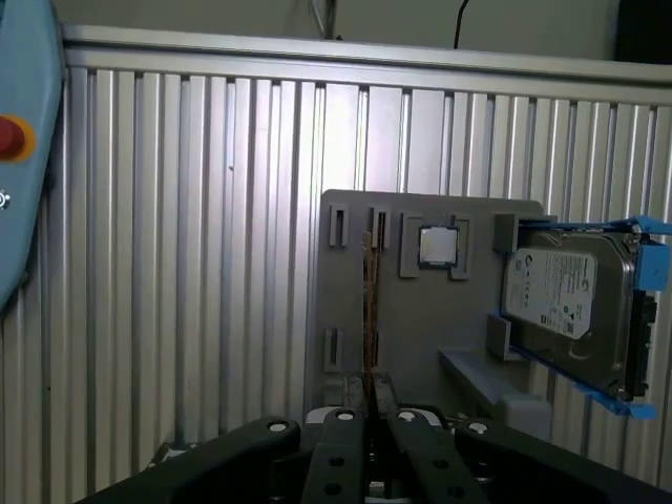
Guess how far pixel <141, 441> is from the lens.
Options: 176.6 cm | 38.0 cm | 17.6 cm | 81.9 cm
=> 38.0 cm
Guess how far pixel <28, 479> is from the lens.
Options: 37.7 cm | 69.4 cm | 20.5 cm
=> 37.7 cm
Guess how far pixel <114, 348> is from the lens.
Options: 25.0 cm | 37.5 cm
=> 37.5 cm
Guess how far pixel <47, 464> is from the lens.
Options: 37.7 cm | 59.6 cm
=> 37.7 cm
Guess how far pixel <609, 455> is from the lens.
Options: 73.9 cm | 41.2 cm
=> 41.2 cm
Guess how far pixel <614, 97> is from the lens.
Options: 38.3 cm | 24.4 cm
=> 38.3 cm
